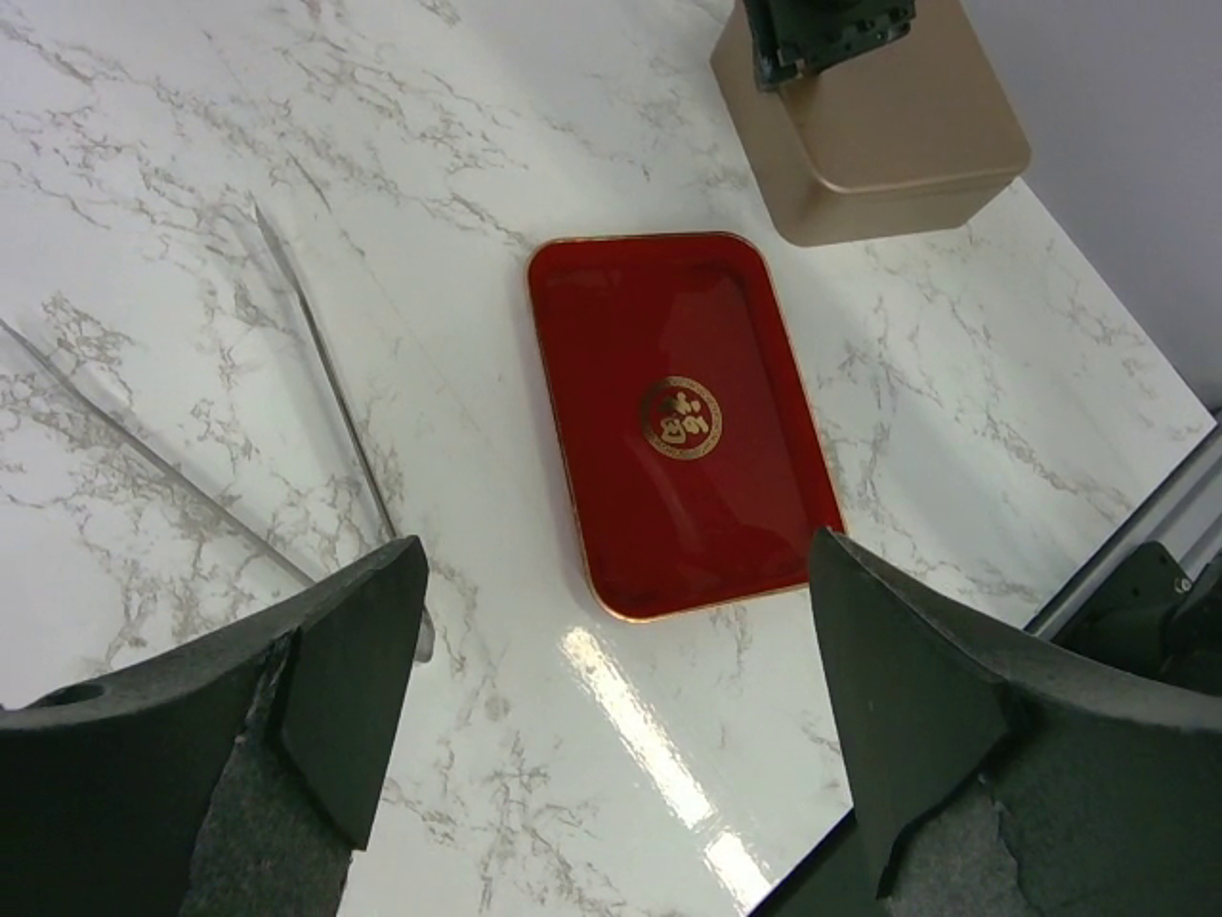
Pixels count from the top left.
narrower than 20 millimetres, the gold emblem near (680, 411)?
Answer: no
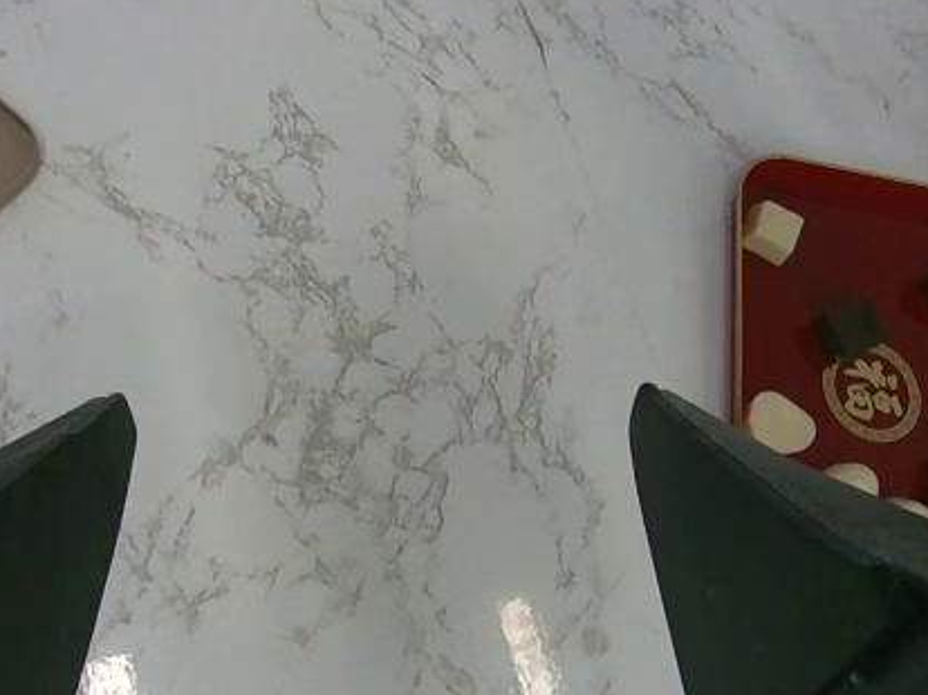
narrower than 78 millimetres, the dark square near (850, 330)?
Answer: yes
